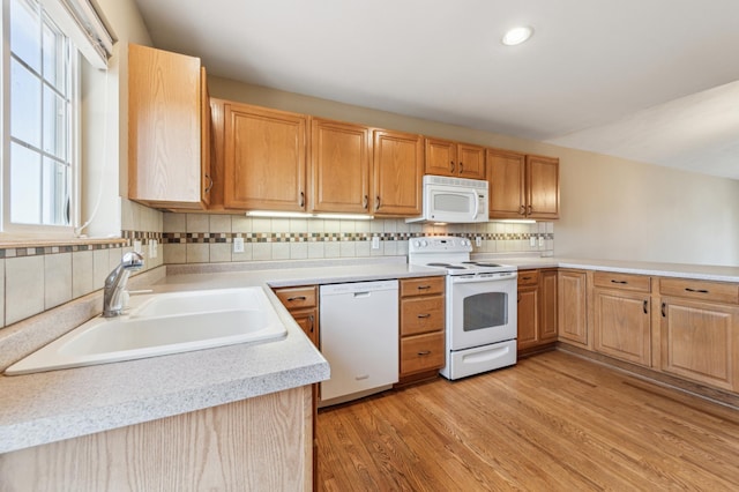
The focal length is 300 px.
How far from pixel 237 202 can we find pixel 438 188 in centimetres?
163

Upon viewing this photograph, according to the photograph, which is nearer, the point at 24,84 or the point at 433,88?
the point at 24,84

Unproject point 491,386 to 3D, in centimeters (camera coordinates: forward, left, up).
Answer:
(227, -92, -106)

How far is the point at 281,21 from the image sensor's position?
5.57 feet

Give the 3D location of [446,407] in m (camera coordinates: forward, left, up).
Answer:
(2.00, -0.51, -1.07)

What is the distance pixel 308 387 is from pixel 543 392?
219 centimetres

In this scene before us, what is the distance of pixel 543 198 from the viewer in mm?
3266

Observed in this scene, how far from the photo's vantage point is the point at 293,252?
2.47 m

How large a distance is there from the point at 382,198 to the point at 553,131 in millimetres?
2341

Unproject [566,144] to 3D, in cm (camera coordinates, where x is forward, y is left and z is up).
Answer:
(388, -254, 130)

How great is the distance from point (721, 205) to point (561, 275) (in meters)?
6.18

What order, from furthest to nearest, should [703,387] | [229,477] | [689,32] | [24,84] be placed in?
[703,387]
[689,32]
[24,84]
[229,477]

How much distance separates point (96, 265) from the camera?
113 cm

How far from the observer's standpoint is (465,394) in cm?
216

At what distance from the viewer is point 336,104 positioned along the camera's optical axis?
2.65m

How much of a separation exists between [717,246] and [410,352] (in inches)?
305

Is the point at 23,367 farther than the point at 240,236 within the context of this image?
No

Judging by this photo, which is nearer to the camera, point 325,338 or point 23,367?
point 23,367

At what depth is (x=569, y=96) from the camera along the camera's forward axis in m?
2.56

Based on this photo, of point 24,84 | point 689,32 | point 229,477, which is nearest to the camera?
point 229,477

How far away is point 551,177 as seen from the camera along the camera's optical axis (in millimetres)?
3307

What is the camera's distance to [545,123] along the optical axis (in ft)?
10.3

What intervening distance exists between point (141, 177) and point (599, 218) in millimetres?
5074
